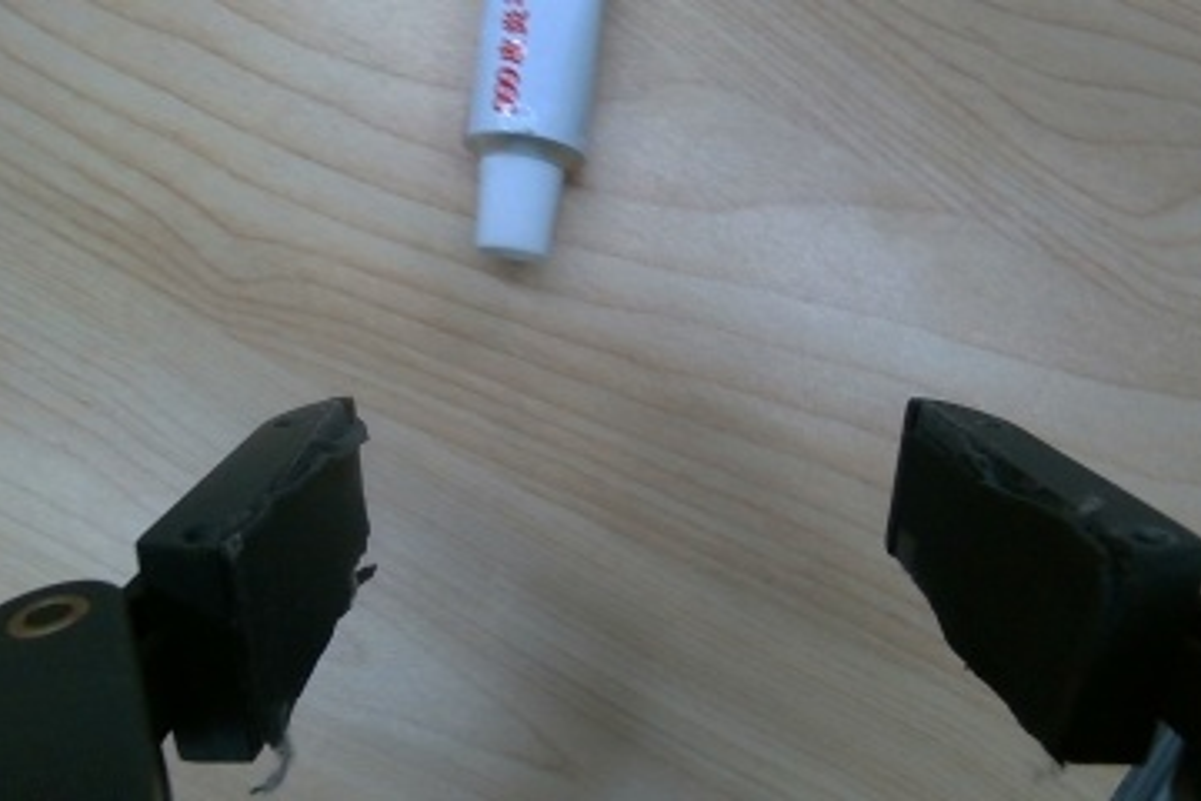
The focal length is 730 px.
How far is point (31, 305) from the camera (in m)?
0.145
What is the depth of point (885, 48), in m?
0.135
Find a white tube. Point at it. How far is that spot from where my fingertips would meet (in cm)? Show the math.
Where the fingertips would meet: at (626, 442), depth ≈ 11.2 cm
White tube: at (532, 88), depth ≈ 11.7 cm
Forward = object depth − fingertip depth = 11.7 − 11.2 = 0.5 cm
Right of the fingertips ≈ -1.5 cm
Down from the fingertips ≈ -5.7 cm
Total distance = √(forward² + right² + down²) = √(0.5² + (-1.5)² + (-5.7)²) = 5.9 cm
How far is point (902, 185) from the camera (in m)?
0.137
